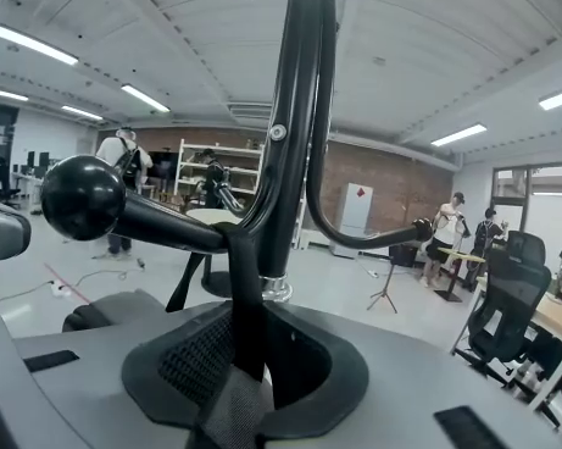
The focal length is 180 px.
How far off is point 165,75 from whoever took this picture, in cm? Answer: 218 cm
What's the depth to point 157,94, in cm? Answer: 280 cm
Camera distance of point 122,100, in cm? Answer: 270 cm
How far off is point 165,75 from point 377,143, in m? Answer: 4.44 m
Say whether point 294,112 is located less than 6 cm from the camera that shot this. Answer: no
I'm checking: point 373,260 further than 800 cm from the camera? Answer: no
